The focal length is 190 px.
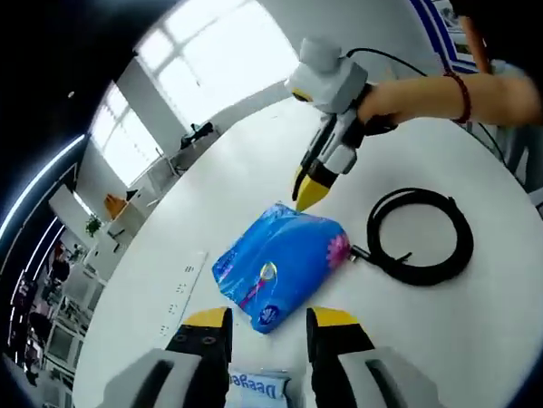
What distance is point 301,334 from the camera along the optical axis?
0.156m

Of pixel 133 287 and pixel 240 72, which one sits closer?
pixel 133 287

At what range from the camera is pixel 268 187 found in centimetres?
40.1

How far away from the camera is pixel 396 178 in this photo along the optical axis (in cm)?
24.5

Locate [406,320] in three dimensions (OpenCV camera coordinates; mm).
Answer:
(120, 100, 114)

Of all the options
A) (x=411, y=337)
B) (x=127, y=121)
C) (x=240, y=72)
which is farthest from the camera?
(x=127, y=121)

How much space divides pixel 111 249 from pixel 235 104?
102.11 inches

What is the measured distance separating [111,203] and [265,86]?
9.116 feet

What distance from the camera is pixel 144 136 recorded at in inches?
102.82

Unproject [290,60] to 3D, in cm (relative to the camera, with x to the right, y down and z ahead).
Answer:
(20.0, -159.9, 168.4)

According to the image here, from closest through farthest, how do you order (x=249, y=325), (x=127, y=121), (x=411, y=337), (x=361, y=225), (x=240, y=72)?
(x=411, y=337) → (x=249, y=325) → (x=361, y=225) → (x=240, y=72) → (x=127, y=121)

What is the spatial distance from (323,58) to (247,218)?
0.287m

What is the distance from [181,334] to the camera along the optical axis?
0.220 feet

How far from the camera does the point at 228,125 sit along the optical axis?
2.267 meters

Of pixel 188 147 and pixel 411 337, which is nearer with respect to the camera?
pixel 411 337

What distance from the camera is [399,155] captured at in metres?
0.278

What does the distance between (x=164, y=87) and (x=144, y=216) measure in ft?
6.380

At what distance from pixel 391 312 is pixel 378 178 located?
0.203 meters

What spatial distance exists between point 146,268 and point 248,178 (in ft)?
1.235

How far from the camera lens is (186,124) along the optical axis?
240.1cm

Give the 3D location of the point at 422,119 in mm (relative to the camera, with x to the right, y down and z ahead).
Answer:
(365, -217, 325)

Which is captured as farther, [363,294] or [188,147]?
[188,147]

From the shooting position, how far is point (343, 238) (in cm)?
18.2
